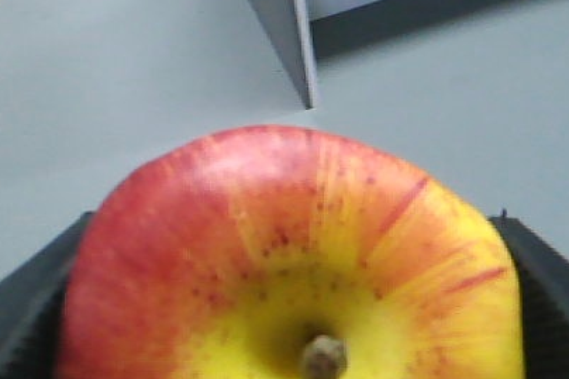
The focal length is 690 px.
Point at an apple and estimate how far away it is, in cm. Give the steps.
Pixel: (282, 289)
Endpoints: (68, 288), (517, 288)
Apparent size = 517 - 68 = 449 px
Physical size ~ 5.9 cm
Distance = focal length * physical size / apparent size = 690 * 5.9 / 449 = 9.1 cm
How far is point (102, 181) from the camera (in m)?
1.550
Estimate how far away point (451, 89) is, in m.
1.634
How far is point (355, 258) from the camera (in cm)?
9.2
